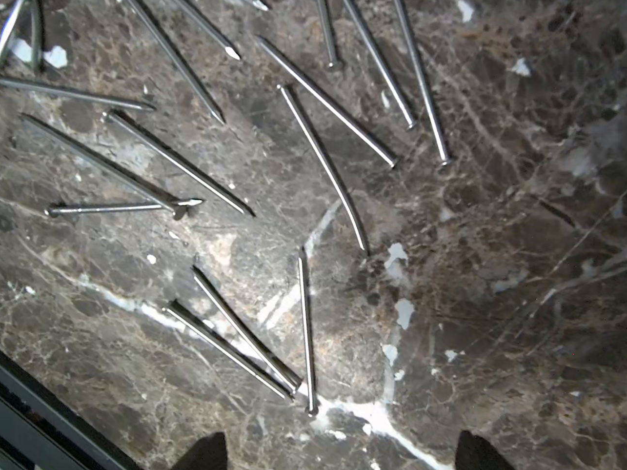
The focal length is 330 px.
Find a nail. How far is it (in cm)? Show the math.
Position in the image: (271, 51)
Edge pixels: (256, 37), (395, 164)
Size in pixels = √((395 - 256)² + (164 - 37)²) = 188 px
True size ≈ 7.2 cm
Depth = focal length × true size / size in pixels = 330 × 7.2 / 188 = 12.6 cm
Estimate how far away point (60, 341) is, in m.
0.172
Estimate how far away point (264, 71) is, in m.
0.134
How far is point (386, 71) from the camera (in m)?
0.125
